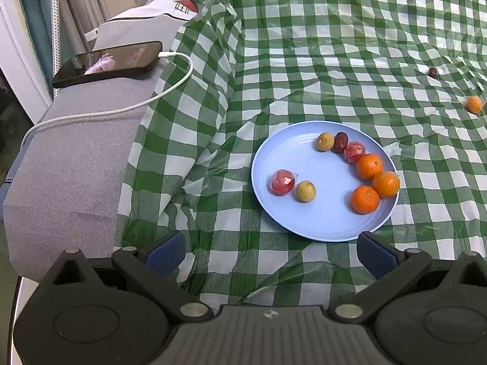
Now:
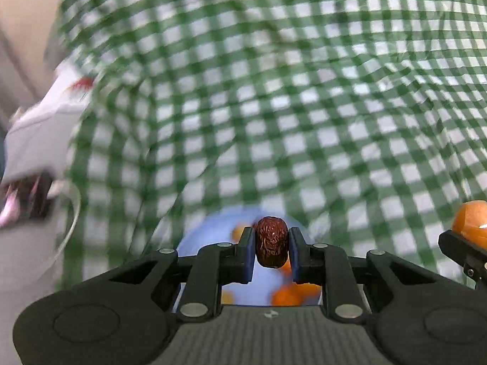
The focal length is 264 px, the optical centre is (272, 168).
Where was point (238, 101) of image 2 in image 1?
[320, 54]
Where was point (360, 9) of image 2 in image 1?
[427, 6]
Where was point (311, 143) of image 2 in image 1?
[384, 94]
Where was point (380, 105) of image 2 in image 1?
[439, 83]
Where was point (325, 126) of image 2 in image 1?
[395, 85]
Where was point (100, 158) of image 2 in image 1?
[199, 58]
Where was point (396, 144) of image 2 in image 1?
[450, 111]
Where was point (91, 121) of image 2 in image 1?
[198, 27]
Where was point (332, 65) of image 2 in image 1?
[400, 46]
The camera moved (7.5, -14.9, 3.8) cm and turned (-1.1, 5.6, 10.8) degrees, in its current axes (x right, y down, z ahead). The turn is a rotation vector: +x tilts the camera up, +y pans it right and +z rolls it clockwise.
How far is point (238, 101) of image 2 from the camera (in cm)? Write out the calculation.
Match in image 1: (320, 54)
Lens distortion: too large to triangulate
Estimated depth ≈ 53.8 cm
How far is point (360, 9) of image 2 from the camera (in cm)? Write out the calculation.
Match in image 1: (427, 6)
Lens distortion: too large to triangulate
Estimated depth ≈ 52.5 cm
